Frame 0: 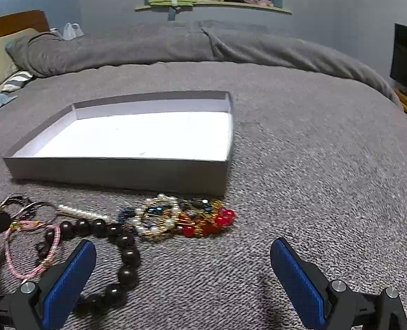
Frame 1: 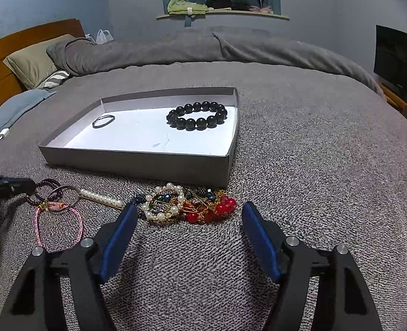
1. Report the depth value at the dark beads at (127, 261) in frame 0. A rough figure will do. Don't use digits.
Thirteen centimetres
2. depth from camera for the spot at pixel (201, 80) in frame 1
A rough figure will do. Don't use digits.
Forty-five centimetres
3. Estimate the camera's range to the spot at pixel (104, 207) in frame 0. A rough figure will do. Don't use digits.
Eighteen centimetres
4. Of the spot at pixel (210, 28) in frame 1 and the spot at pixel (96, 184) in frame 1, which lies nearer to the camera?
The spot at pixel (96, 184) in frame 1
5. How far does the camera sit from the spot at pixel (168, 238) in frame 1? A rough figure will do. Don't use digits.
Thirteen centimetres
